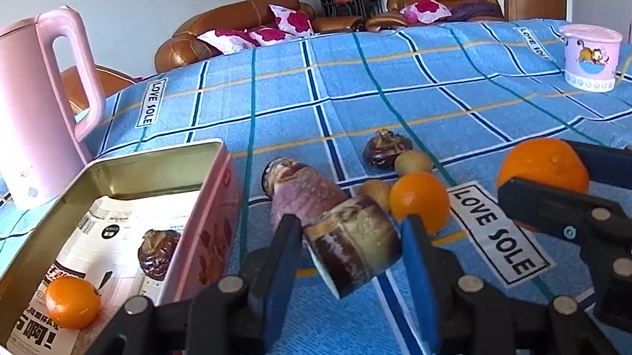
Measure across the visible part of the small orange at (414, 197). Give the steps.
True span ≈ 3.6 cm
Opposite edges: (392, 188), (449, 212)
Span in pixels = √((449 - 392)² + (212 - 188)²) = 62 px
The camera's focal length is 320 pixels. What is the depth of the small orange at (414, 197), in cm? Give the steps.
Depth = focal length · true span / span in pixels = 320 · 3.6 / 62 = 18.6 cm
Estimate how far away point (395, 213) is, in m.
0.18
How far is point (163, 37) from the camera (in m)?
2.24
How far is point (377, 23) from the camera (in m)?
3.35
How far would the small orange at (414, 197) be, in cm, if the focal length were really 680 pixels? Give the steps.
Depth = focal length · true span / span in pixels = 680 · 3.6 / 62 = 39.5 cm
